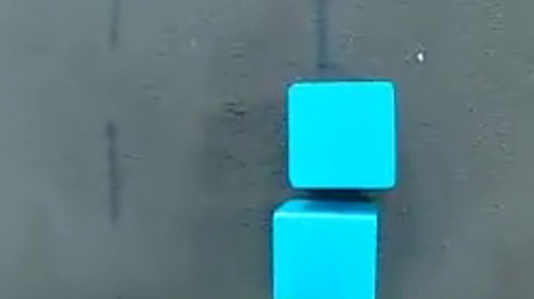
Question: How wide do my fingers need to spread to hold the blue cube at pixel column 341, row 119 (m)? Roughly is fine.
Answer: About 0.03 m.

